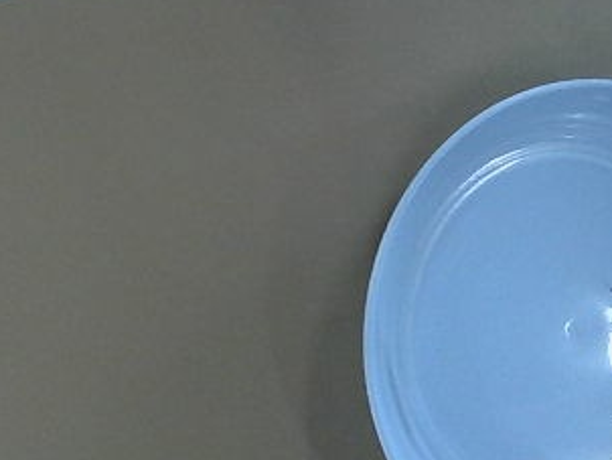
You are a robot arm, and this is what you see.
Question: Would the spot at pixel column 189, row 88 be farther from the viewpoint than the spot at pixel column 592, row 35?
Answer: No.

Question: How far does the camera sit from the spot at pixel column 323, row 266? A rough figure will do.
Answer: 11 in.

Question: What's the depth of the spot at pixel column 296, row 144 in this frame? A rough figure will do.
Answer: 11 in.

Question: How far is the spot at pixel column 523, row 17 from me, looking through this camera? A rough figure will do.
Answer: 12 in.

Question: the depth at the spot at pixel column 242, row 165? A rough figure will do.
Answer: 11 in.

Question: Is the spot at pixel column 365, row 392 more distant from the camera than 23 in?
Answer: No.

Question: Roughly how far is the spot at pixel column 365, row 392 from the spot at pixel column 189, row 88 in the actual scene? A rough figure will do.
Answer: 4 in.

